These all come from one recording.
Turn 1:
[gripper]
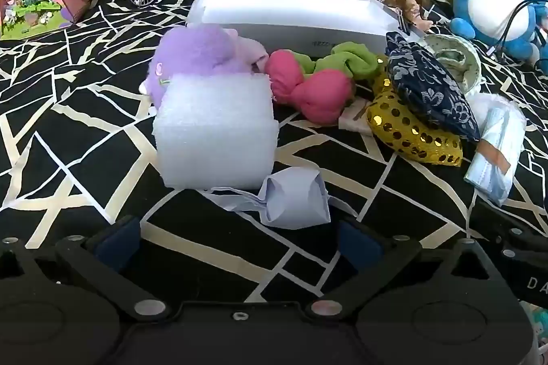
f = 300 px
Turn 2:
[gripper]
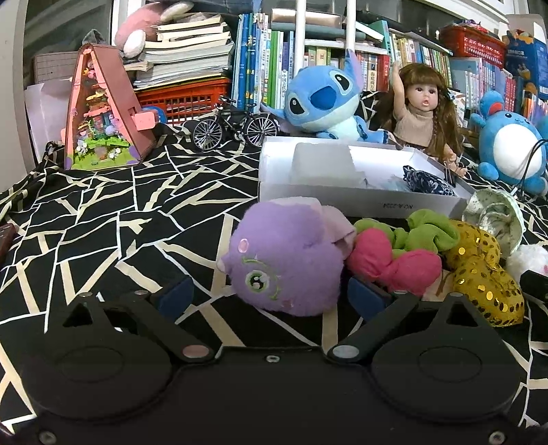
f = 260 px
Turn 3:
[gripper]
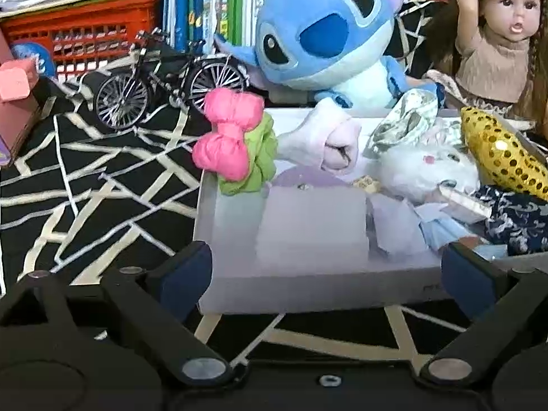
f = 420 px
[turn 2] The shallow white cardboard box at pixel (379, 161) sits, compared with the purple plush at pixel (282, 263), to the right in the photo.
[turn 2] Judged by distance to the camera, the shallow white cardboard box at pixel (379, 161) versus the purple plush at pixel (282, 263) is farther.
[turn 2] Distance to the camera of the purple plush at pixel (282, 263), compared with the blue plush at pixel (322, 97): closer.
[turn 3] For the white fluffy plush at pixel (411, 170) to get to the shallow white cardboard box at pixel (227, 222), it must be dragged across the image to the left.
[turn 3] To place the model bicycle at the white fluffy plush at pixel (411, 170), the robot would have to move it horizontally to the right in the image.
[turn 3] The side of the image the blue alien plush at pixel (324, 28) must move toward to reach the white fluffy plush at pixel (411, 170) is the right.
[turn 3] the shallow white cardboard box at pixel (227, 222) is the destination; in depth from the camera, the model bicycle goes closer
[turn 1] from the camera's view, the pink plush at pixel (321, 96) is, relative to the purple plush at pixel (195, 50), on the right.
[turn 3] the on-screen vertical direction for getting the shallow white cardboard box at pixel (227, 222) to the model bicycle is up
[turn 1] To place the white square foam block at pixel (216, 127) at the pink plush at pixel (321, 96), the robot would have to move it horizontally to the right in the image.
